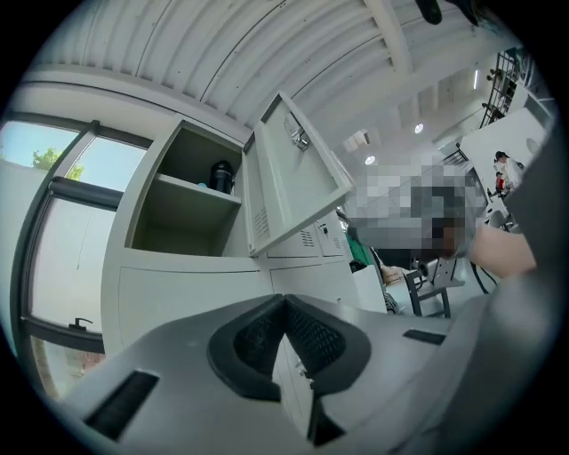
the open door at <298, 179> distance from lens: 21.6 cm
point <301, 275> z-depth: 38.1 cm
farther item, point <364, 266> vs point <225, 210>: point <364, 266>
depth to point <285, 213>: 22.1 cm
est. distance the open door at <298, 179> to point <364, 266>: 87.0 cm
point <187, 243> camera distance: 49.5 cm
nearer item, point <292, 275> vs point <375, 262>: point <292, 275>
